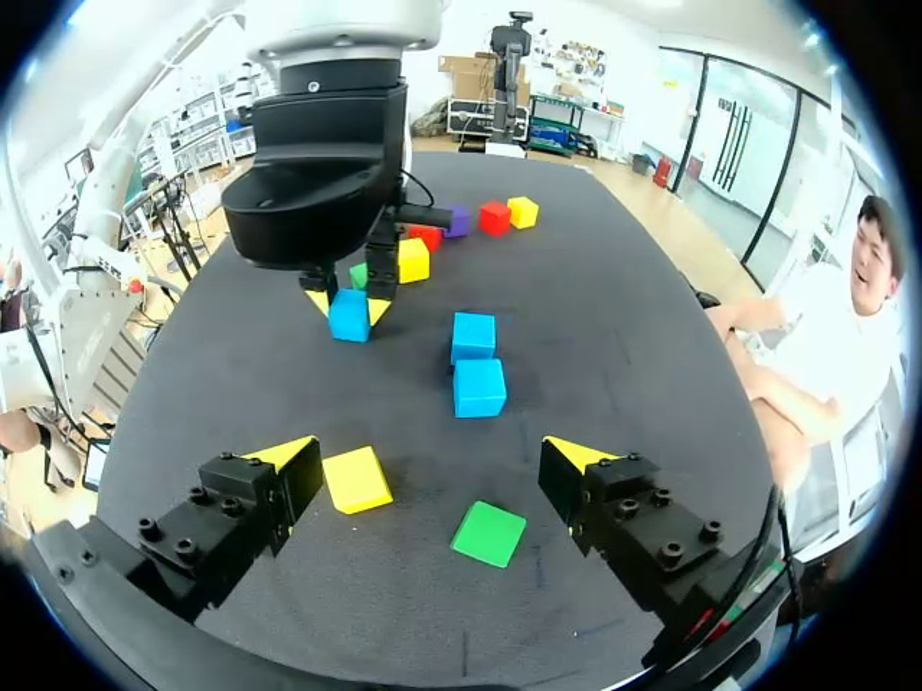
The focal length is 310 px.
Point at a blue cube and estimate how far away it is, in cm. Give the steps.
Pixel: (479, 380)
Edges: (480, 360), (480, 416)
Size in the image = 416 − 360 = 56 px
True size ≈ 3.7 cm
Depth = focal length × true size ÷ size in the image = 310 × 3.7 ÷ 56 = 20.5 cm
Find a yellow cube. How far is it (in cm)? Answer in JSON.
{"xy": [356, 482], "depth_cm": 14.4}
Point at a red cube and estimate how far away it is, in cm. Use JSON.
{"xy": [494, 212], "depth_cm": 33.9}
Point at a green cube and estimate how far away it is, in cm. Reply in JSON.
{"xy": [487, 536], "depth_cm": 12.8}
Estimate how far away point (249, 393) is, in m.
0.20
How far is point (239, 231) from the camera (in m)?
0.09
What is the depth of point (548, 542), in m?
0.15
